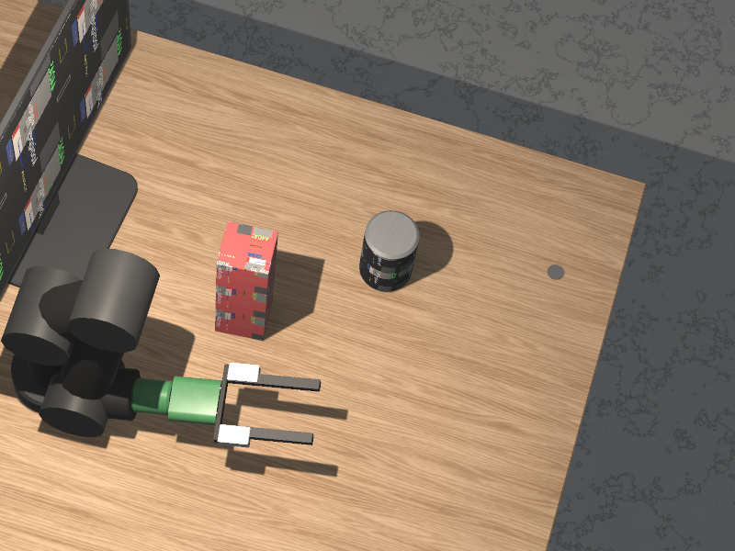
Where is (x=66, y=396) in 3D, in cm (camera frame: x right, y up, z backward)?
(-38.5, -15.5, -249.7)

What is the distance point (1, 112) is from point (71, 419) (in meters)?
0.520

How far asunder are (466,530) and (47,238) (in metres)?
0.703

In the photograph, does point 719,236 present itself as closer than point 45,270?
No

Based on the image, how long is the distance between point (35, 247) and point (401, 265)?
0.507 m

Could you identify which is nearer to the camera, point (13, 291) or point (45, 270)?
point (45, 270)

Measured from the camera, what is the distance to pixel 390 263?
2.629 meters

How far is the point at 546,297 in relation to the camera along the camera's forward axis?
273.0cm

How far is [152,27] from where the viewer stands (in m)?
3.940

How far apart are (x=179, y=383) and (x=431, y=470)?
35.8 cm

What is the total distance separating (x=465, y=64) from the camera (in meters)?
3.959

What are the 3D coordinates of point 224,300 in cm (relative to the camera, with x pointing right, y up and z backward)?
(-18.8, -3.3, -257.5)

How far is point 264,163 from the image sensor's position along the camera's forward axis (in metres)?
2.789

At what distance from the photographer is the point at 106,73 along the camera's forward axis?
8.760 feet

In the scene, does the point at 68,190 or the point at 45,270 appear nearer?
the point at 45,270

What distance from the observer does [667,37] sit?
402.8 centimetres

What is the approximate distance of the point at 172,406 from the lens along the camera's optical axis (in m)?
2.519

